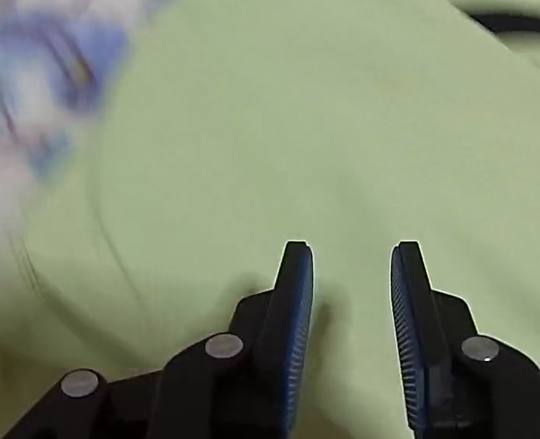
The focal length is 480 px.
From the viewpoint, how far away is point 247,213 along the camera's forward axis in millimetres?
168

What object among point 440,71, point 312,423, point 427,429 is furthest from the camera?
point 440,71

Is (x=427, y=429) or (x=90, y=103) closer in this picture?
(x=427, y=429)

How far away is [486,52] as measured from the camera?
200 millimetres

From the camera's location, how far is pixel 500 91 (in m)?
0.195

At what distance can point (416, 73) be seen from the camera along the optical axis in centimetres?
19.3

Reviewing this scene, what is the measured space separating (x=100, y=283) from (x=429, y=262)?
11.9cm

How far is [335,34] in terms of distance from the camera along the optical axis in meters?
0.197

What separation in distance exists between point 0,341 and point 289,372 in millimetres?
127

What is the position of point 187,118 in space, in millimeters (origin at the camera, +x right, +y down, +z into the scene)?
(-31, -37, 173)

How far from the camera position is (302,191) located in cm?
17.4

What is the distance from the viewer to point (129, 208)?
0.526ft

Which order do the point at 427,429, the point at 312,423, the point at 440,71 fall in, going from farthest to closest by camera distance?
the point at 440,71 > the point at 312,423 > the point at 427,429

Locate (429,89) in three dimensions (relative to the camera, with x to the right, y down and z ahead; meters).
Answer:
(0.069, -0.056, 0.192)

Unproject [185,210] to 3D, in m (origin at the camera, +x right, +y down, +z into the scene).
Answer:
(-0.029, -0.003, 0.163)

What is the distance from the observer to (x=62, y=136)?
178 millimetres

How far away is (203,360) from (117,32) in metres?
0.166

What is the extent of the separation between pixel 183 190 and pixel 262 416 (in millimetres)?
108

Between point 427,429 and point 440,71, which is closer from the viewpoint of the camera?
point 427,429

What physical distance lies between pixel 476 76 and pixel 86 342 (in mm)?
197

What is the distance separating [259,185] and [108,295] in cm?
6.7

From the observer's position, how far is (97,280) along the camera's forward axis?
0.154 metres
